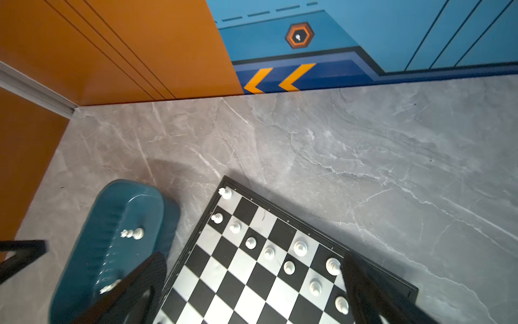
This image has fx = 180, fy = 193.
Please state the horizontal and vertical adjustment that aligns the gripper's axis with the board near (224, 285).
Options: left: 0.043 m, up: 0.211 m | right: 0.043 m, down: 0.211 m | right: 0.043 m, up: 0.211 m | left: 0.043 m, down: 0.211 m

left: 0.043 m, down: 0.211 m

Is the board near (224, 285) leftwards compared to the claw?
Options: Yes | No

Yes

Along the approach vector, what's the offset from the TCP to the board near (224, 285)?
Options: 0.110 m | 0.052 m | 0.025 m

0.110 m

